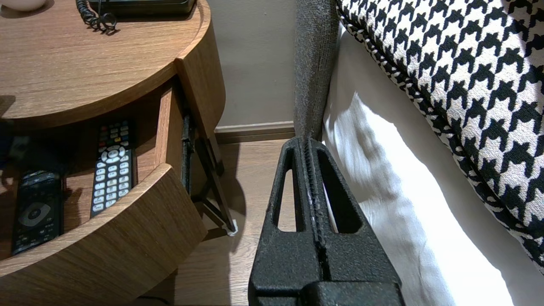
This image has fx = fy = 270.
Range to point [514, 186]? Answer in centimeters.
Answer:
17.3 centimeters
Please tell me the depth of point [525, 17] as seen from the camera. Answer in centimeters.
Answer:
20.7 centimeters
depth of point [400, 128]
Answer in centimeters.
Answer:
29.4 centimeters
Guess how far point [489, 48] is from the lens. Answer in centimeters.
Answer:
20.8 centimeters
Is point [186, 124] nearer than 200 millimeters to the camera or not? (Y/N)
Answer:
N
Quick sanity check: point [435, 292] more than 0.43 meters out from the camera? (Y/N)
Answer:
N
